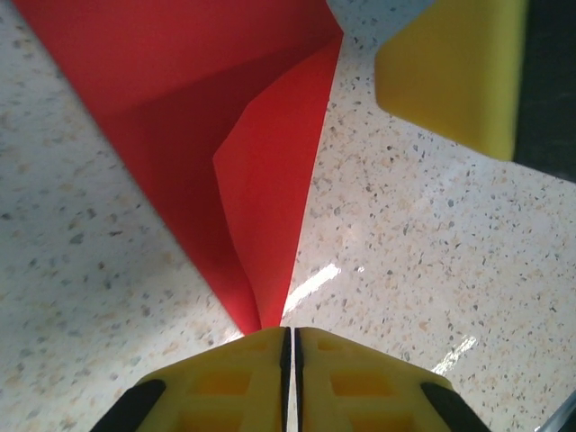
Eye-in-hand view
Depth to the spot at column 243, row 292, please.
About 13.8 cm from the camera.

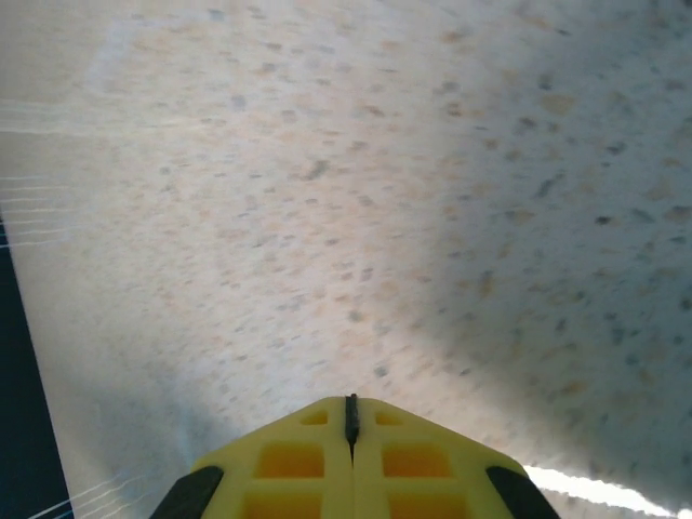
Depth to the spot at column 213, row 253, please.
About 18.0 cm from the camera.

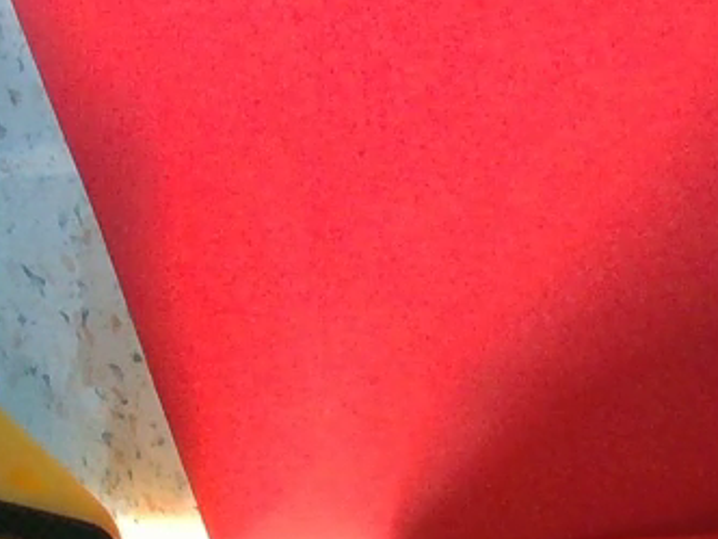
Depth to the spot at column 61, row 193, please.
About 12.1 cm from the camera.

